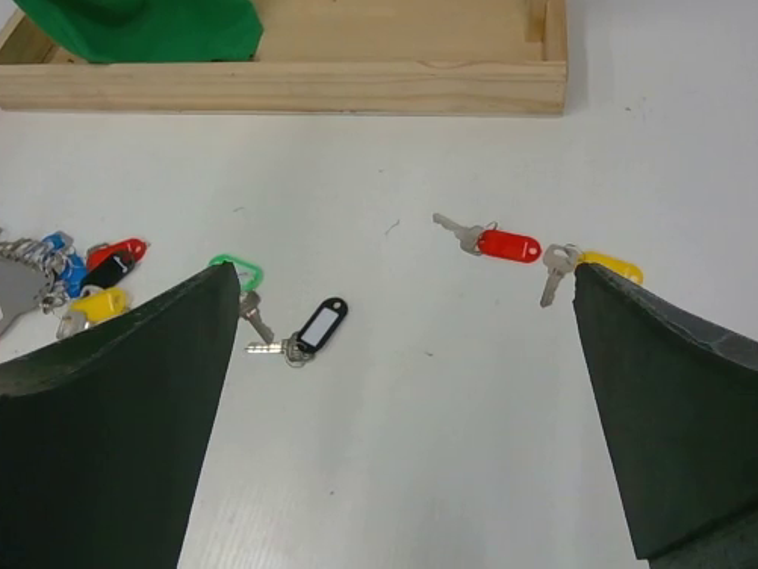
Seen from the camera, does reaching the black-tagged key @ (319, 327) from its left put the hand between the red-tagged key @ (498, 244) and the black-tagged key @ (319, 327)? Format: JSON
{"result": "no"}
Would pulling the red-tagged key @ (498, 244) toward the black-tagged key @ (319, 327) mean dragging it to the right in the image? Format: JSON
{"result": "no"}
